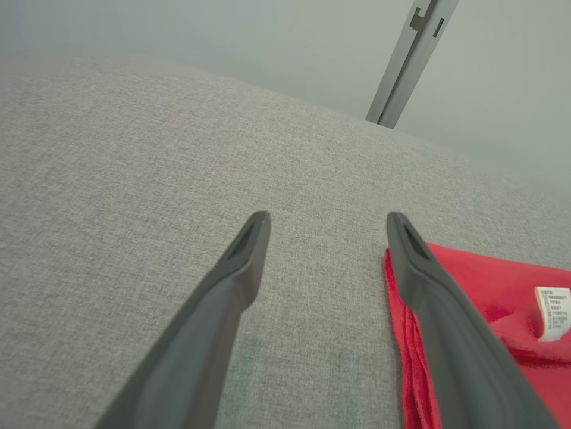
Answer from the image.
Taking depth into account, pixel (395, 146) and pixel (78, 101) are thirty-two centimetres apart.
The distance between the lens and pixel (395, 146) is thirty-four centimetres.
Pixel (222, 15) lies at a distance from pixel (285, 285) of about sixty-one centimetres.
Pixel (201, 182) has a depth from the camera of twenty-two centimetres.
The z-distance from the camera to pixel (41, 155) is twenty-one centimetres.
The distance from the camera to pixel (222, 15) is fifty-seven centimetres.
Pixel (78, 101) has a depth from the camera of twenty-six centimetres.
